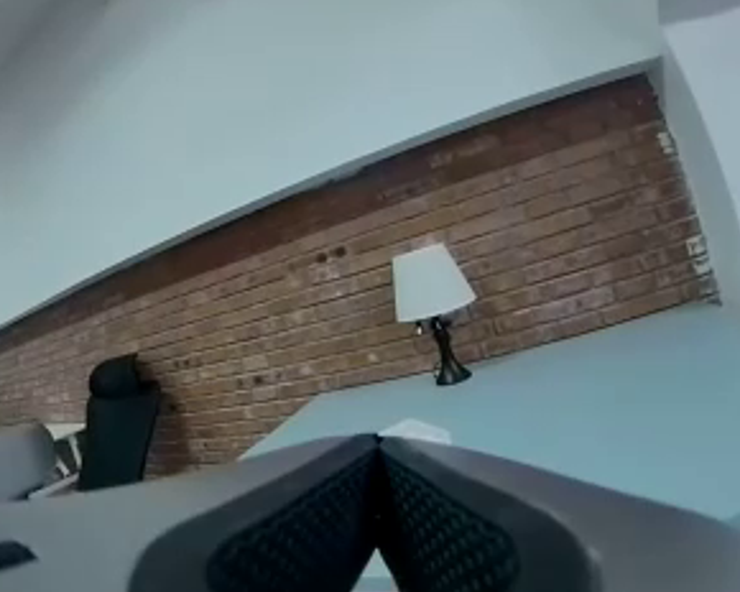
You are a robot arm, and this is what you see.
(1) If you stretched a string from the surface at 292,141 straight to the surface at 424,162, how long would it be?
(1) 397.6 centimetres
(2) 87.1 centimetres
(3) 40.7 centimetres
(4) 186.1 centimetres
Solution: 3
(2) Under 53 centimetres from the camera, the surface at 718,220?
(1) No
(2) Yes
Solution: 1
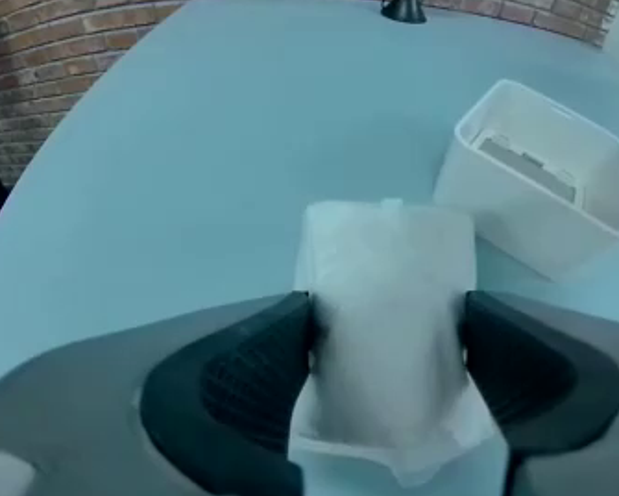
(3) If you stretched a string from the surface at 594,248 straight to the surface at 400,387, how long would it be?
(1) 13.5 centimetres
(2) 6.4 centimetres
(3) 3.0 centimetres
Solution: 1
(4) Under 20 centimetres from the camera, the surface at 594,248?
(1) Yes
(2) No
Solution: 1
